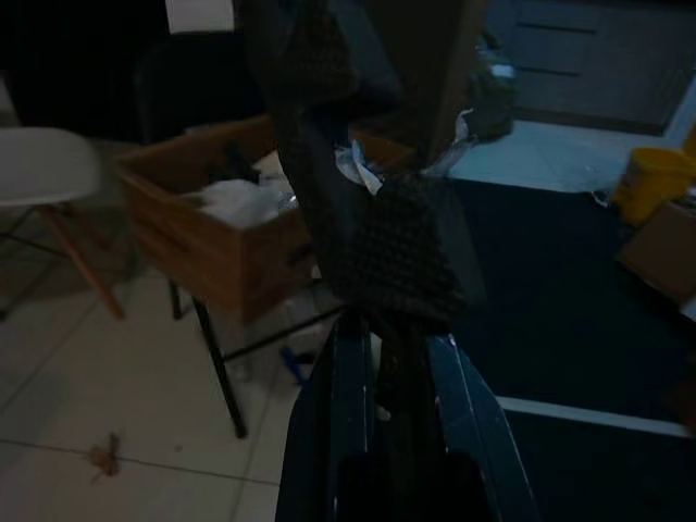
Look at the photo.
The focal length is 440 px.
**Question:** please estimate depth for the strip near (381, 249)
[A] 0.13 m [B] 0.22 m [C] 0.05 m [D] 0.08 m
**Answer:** [D]

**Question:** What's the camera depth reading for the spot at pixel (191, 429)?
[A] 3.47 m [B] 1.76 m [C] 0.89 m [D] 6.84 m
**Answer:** [C]

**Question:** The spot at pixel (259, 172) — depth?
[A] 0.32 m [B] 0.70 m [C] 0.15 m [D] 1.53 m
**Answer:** [B]

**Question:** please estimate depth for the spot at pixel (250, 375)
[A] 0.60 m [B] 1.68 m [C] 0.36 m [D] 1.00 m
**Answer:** [D]

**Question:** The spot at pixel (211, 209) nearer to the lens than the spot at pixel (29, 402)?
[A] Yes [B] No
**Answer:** [A]

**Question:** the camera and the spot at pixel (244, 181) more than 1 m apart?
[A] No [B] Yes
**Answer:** [A]

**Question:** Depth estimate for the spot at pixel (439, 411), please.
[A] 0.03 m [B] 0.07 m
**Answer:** [B]

